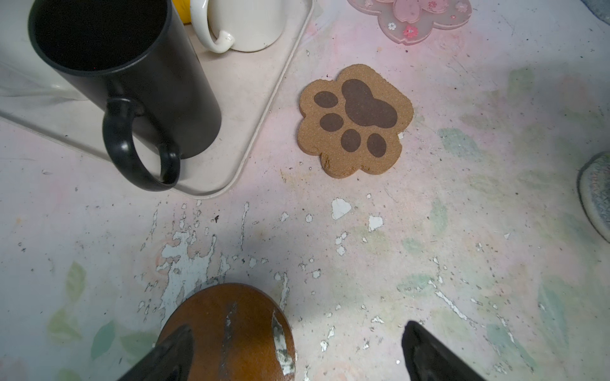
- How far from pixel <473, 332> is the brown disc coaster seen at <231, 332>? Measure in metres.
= 0.21
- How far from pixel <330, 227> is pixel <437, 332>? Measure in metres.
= 0.12
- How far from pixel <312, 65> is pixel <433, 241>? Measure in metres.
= 0.21
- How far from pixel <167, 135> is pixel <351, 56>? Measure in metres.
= 0.21
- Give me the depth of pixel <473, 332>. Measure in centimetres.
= 19
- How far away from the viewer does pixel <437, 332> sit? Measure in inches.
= 7
